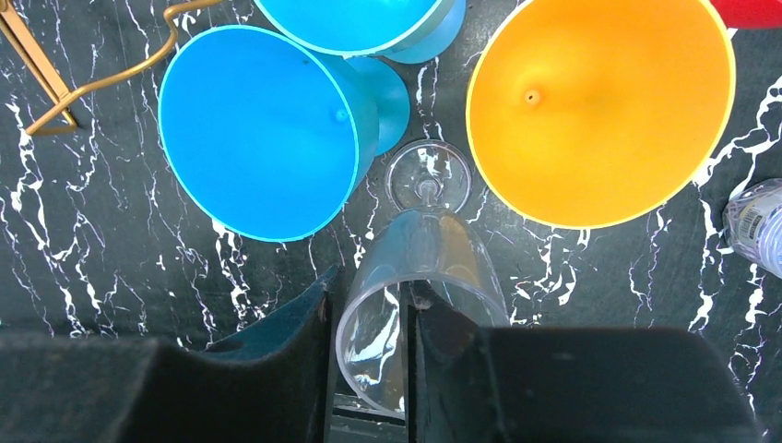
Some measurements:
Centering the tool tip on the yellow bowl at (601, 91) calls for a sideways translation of 11.4 cm to the right.
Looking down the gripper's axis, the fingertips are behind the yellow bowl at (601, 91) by 9.5 cm.
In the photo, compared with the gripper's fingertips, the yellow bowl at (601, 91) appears higher.
